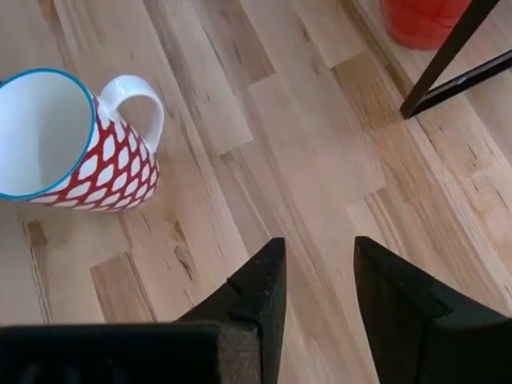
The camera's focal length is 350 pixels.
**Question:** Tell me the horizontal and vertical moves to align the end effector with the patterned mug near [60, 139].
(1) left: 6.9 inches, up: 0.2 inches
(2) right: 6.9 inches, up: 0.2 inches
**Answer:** 1

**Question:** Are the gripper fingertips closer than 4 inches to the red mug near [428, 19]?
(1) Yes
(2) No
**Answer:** 2

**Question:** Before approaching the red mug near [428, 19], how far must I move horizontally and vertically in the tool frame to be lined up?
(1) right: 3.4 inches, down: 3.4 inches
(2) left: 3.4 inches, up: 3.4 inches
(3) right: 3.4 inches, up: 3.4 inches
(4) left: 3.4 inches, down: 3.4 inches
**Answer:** 3

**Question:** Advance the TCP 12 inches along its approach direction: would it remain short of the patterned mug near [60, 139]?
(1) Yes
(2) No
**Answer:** 2

